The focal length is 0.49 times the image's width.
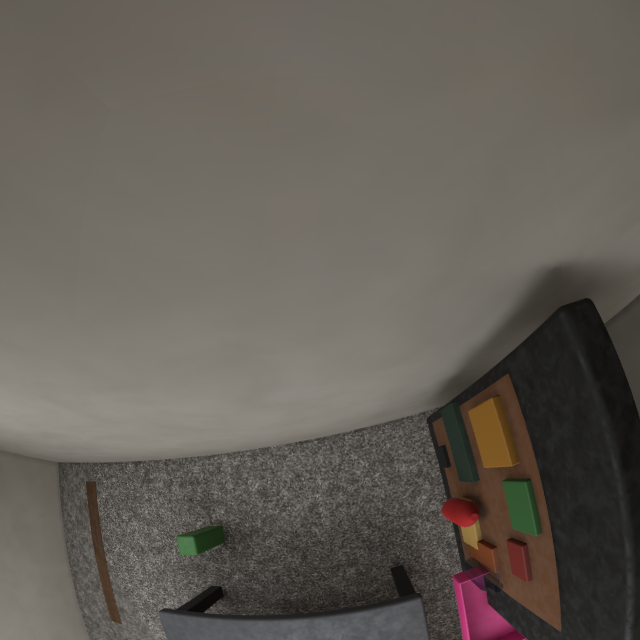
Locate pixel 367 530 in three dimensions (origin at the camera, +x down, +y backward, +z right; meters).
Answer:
(1.552, -1.911, 0.350)

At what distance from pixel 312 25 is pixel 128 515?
326.0 cm

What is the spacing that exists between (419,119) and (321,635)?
2028mm

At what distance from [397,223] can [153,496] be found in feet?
9.453

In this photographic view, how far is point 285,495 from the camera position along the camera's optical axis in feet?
6.878

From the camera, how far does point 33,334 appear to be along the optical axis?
0.398m

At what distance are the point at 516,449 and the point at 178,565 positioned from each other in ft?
8.814

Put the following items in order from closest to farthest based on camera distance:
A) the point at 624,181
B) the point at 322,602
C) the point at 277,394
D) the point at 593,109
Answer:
the point at 593,109 < the point at 624,181 < the point at 277,394 < the point at 322,602

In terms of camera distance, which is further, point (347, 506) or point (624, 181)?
point (347, 506)

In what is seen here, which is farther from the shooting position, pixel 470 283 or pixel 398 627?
pixel 398 627

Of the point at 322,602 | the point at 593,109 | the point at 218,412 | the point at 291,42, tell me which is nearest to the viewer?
the point at 291,42

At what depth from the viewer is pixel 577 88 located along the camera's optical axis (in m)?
0.195

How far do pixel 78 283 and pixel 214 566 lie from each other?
2.583 m

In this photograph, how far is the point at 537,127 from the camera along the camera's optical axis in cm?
25.2

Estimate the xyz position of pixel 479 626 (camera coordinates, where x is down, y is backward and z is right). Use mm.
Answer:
(1471, -819, 765)

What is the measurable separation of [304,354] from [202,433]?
0.980 m

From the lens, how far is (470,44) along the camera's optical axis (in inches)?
6.78

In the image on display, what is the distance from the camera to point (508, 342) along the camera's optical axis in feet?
3.413

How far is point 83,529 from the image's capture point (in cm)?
197.1

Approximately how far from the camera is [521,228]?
1.397 feet

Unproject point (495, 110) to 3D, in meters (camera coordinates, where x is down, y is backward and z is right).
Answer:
(-0.219, -0.236, 0.183)

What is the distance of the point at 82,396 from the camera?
697 millimetres

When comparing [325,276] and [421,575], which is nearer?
[325,276]
